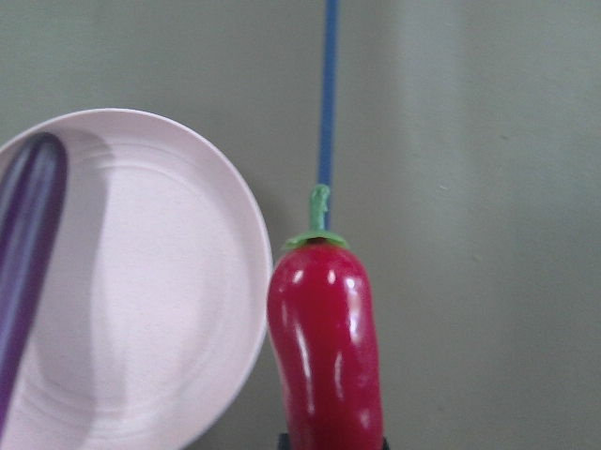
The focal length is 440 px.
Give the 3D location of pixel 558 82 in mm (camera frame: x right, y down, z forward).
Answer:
(170, -96, 288)

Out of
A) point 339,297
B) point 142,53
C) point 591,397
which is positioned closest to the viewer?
point 339,297

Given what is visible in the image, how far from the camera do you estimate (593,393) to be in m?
0.244

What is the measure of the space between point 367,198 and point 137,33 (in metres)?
0.221

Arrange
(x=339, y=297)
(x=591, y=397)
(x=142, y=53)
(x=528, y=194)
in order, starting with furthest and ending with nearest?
(x=142, y=53) > (x=528, y=194) > (x=591, y=397) > (x=339, y=297)

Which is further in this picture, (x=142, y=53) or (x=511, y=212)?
(x=142, y=53)

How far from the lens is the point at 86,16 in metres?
0.347

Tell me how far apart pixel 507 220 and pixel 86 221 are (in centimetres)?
26.9

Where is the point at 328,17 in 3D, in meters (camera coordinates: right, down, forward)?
(0.020, -0.152, 0.316)

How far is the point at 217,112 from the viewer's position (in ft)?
1.020

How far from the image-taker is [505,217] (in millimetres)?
272

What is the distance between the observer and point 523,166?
0.278 meters

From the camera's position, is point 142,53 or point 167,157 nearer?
point 167,157

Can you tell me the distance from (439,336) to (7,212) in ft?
0.859

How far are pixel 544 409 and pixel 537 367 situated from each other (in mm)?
22

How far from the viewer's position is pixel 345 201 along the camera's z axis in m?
0.284

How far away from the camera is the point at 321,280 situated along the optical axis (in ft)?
0.487

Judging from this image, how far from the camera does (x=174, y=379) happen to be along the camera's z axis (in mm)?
266

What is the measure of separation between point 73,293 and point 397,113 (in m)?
0.243

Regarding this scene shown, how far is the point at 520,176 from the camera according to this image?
0.907ft

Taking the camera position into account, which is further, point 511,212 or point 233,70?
point 233,70

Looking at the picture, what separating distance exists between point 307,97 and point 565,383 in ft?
0.786

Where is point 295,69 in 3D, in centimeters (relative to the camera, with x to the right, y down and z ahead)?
(-0.4, -11.3, 31.2)
